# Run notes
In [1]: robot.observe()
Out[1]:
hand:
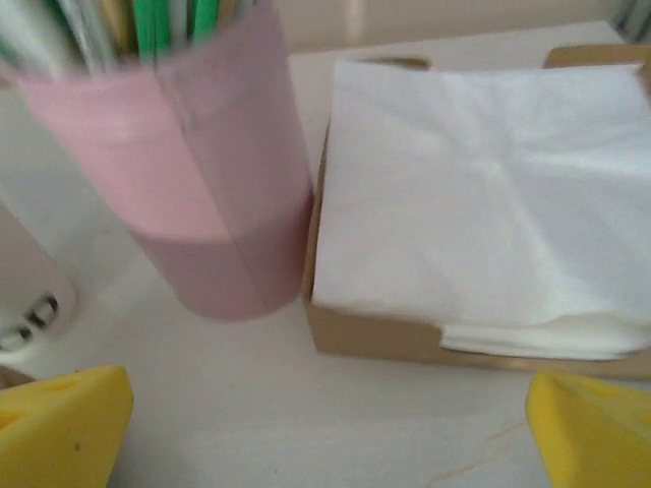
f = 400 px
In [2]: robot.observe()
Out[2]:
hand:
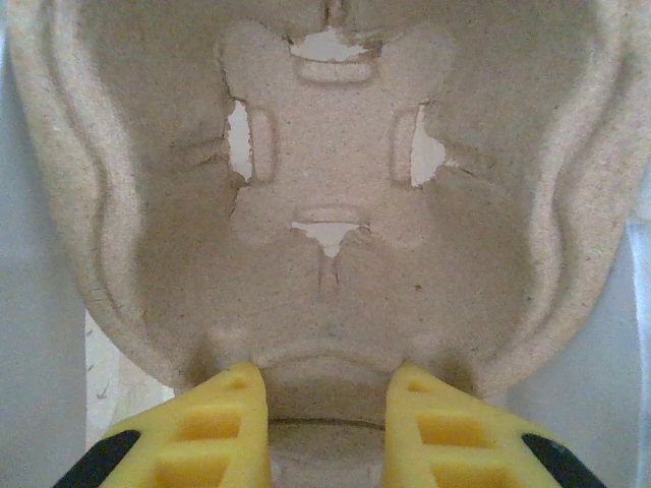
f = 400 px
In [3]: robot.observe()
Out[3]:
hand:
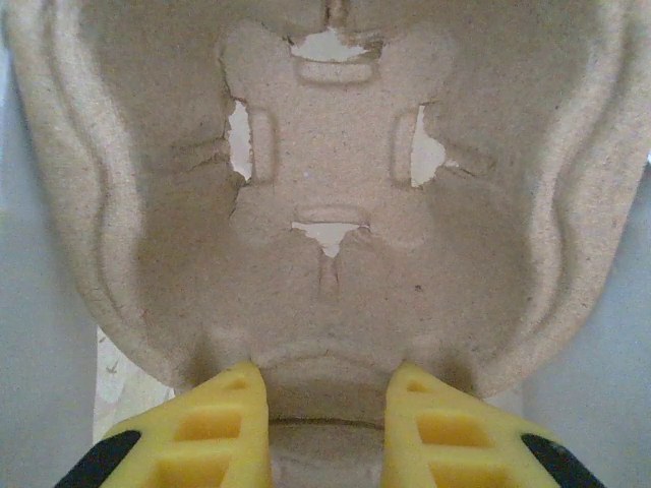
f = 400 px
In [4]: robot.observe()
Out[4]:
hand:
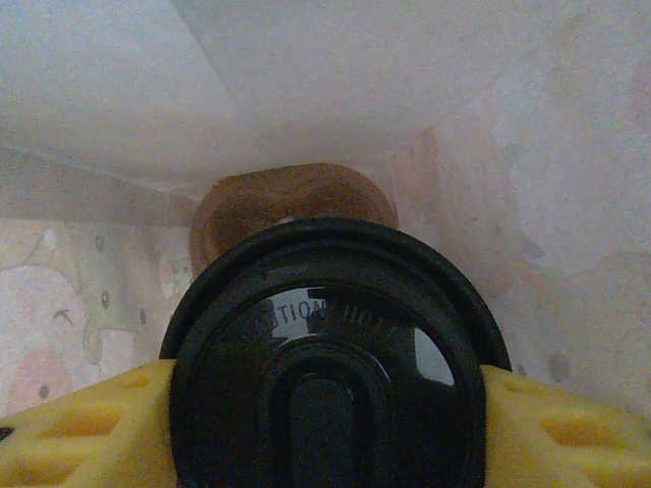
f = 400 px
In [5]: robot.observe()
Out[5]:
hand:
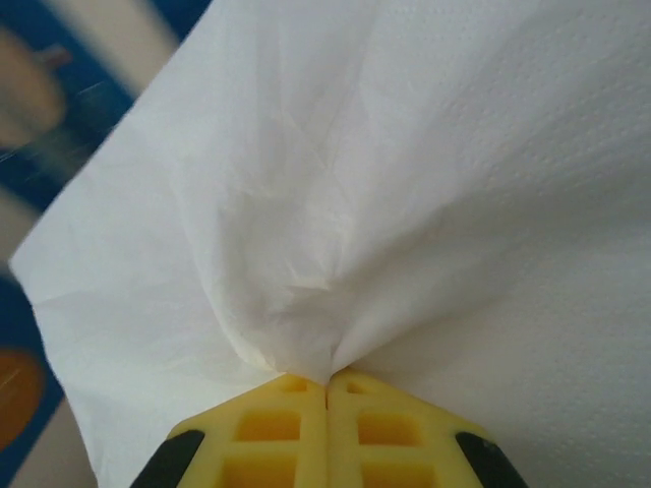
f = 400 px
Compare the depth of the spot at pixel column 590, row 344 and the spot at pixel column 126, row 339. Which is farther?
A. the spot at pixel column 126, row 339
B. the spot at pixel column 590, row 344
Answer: A
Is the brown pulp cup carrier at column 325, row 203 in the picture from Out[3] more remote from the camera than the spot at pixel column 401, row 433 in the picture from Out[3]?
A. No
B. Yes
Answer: B
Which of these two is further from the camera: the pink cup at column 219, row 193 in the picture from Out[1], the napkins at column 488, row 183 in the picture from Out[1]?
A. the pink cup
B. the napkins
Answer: B
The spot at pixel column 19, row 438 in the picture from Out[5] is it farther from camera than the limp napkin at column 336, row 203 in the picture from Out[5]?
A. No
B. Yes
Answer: B
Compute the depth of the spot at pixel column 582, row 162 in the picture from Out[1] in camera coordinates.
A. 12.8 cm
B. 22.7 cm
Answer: B
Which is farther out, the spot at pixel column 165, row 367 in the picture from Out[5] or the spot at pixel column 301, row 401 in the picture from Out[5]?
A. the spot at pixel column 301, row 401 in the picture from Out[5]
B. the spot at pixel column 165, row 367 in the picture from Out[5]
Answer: B
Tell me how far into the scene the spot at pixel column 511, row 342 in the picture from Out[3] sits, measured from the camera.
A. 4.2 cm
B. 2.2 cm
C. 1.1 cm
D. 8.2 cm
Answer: D
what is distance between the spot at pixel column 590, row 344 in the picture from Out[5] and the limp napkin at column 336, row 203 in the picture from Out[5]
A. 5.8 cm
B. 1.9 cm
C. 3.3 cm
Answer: A
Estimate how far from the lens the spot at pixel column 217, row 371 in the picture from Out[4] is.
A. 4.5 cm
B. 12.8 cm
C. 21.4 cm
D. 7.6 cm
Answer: D
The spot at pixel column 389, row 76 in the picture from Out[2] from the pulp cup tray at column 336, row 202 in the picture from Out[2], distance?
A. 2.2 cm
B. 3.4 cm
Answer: B
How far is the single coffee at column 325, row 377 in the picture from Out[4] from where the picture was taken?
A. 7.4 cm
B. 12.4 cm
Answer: A
